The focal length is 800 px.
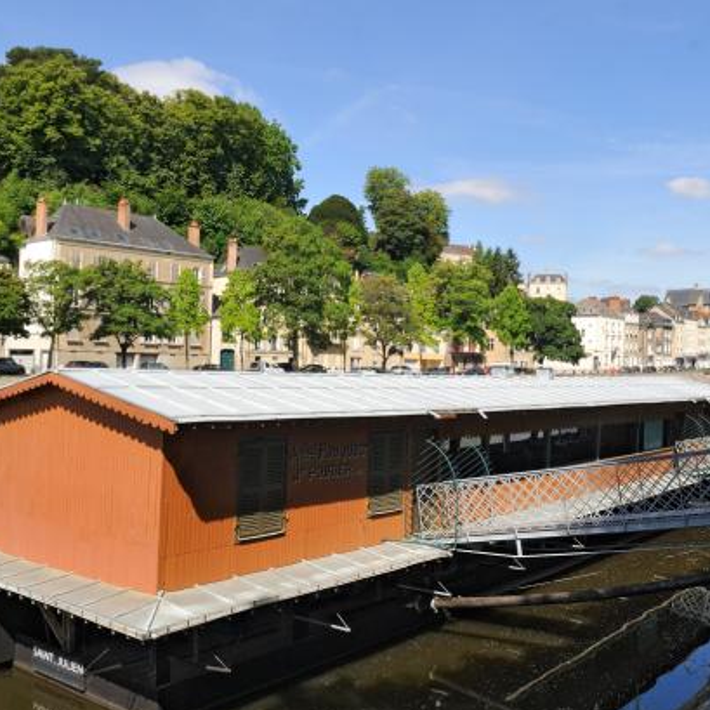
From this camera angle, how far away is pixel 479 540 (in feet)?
53.4

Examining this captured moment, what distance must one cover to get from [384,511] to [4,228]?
2547 inches

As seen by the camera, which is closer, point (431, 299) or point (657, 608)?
point (657, 608)

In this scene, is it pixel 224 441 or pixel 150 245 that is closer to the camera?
pixel 224 441

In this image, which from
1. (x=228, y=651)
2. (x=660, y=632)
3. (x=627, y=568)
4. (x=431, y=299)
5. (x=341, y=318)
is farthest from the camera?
(x=431, y=299)

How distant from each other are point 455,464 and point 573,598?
4796mm

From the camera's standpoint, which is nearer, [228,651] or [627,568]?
[228,651]

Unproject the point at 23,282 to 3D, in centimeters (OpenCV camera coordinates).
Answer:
(-2238, -494, 5674)

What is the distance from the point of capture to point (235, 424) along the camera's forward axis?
1390 centimetres

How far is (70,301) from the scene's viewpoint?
57393 millimetres

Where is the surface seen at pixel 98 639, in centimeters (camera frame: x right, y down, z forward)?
(-414, 464, 1340)

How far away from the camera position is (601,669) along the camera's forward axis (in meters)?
14.9

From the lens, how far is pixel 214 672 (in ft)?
43.2

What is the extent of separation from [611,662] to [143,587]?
9.02m

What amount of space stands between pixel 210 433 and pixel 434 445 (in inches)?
242

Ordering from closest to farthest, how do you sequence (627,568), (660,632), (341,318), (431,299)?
(660,632) → (627,568) → (341,318) → (431,299)

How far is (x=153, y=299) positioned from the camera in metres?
61.8

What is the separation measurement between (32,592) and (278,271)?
49295 millimetres

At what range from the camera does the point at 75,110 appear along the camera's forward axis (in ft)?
266

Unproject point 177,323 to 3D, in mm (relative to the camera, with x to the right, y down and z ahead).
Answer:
(-13516, -2390, 63155)

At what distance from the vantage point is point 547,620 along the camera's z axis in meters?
17.3

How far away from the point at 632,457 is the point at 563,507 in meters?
2.21

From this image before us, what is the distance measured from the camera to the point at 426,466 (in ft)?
58.7
